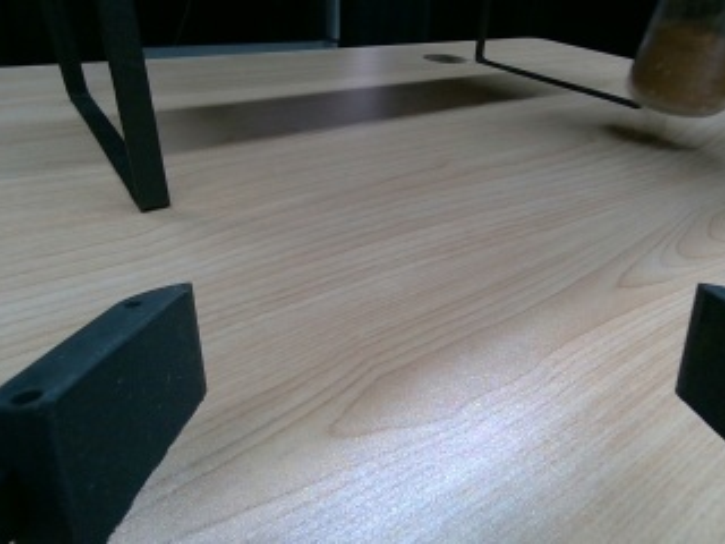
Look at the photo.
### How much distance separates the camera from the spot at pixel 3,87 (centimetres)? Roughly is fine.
49 centimetres

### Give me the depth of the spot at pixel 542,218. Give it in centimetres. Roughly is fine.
31 centimetres

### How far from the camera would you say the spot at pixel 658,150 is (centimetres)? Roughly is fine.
43 centimetres

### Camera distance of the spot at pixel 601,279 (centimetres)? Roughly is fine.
25 centimetres

